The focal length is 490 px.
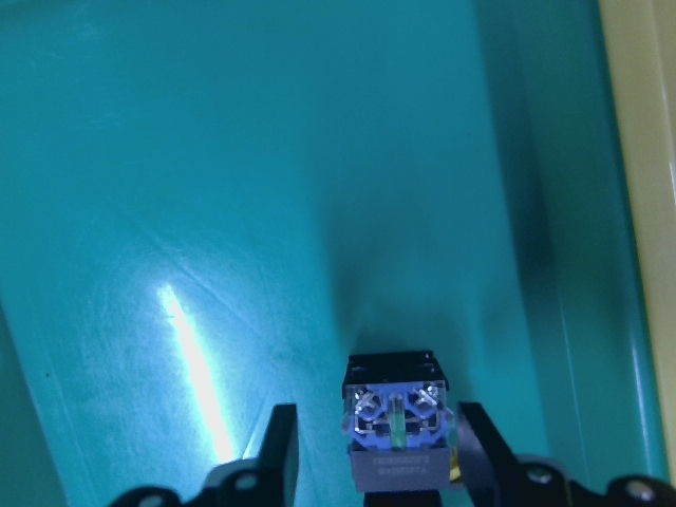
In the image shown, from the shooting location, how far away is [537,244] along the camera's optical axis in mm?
178

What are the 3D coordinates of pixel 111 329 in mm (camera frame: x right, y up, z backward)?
(-89, -29, -191)

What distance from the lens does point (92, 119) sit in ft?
0.586

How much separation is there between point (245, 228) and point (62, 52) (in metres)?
0.090

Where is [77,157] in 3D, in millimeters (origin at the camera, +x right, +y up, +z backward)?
(-97, 35, -181)

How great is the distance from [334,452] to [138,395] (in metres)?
0.081

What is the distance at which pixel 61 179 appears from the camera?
0.182m

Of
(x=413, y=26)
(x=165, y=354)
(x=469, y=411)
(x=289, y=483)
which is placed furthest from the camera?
(x=165, y=354)

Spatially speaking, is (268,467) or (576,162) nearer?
(268,467)

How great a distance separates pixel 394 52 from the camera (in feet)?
0.557

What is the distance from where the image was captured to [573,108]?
6.09 inches

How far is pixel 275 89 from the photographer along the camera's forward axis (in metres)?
0.174

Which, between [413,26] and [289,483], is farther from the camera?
[413,26]

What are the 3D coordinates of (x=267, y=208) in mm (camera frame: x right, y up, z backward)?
(-27, 17, -181)

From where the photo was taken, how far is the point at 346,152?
17.6 centimetres

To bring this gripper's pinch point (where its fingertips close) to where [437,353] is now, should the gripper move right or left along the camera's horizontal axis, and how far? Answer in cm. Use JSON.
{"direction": "right", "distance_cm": 2.5}

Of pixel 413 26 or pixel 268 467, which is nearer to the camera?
pixel 268 467

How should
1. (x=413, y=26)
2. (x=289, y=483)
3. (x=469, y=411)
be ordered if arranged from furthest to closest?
1. (x=413, y=26)
2. (x=469, y=411)
3. (x=289, y=483)

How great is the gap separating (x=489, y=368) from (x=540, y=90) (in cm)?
10.1

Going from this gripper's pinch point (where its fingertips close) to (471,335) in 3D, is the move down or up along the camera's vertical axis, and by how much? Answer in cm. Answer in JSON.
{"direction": "up", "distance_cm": 2.7}

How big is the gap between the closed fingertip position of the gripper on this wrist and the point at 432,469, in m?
0.023

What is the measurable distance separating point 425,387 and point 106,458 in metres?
0.136

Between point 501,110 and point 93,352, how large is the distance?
0.178 m

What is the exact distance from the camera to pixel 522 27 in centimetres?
16.4

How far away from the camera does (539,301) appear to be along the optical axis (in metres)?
0.182

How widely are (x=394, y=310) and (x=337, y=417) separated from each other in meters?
0.049

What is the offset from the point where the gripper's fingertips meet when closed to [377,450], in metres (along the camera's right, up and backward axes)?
(0.001, -0.007, -0.002)
